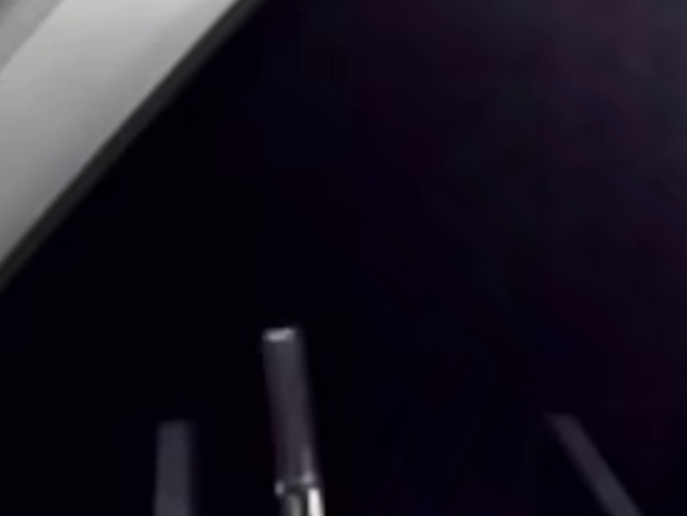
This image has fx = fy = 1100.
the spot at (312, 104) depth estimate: 17.6cm
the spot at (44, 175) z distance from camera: 17.6cm
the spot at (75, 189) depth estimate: 16.5cm
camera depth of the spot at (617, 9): 18.1cm
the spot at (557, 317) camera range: 19.6cm
